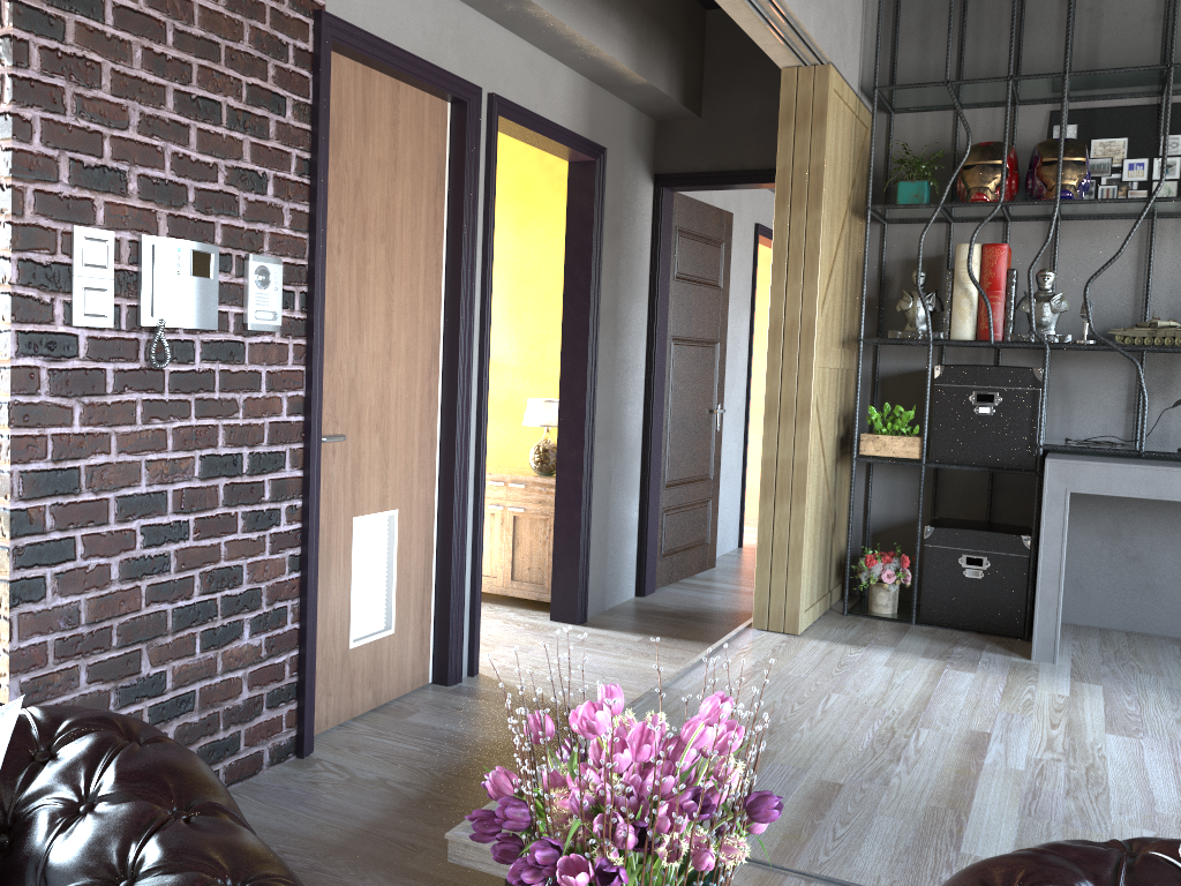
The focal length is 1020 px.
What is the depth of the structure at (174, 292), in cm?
295.6
